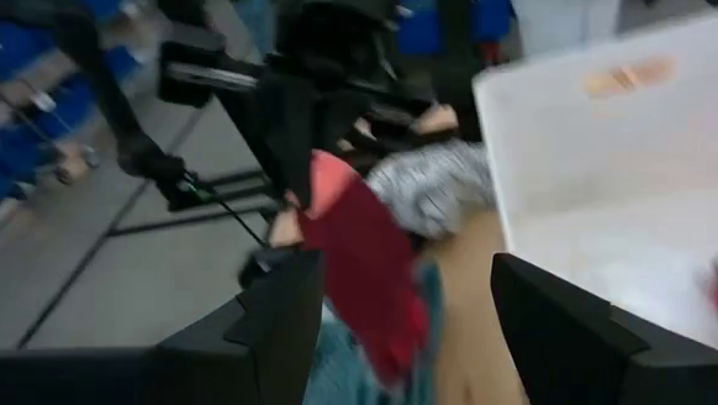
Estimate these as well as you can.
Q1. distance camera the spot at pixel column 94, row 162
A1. 3.449 meters

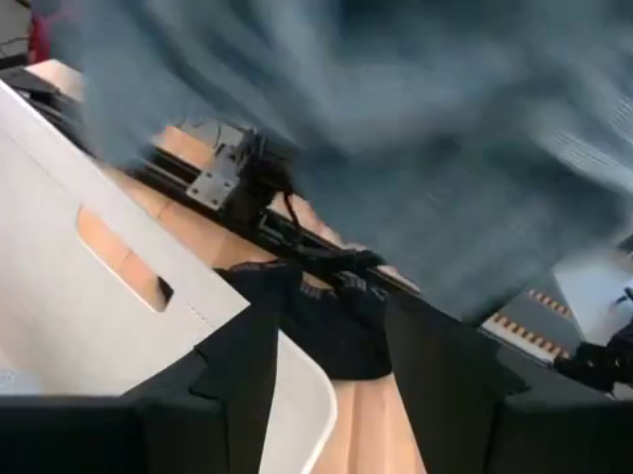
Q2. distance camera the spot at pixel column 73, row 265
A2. 0.247 meters

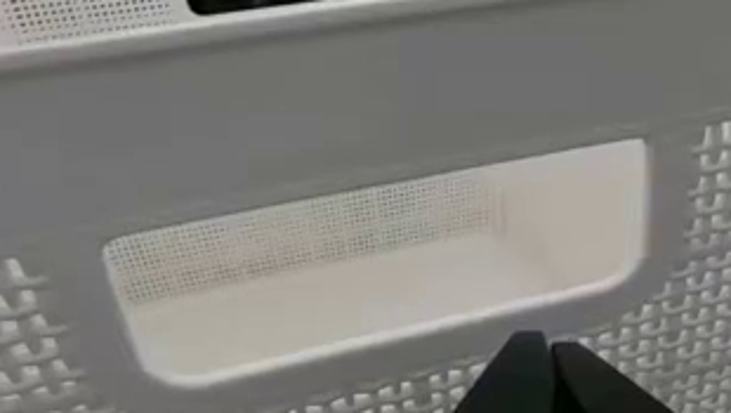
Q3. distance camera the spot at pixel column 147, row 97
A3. 0.095 meters

